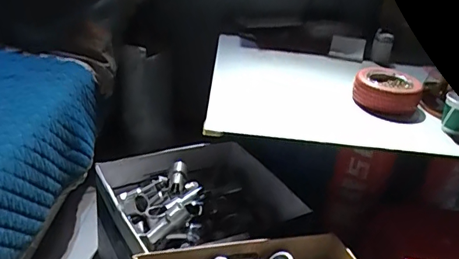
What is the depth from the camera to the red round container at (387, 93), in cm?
95.6
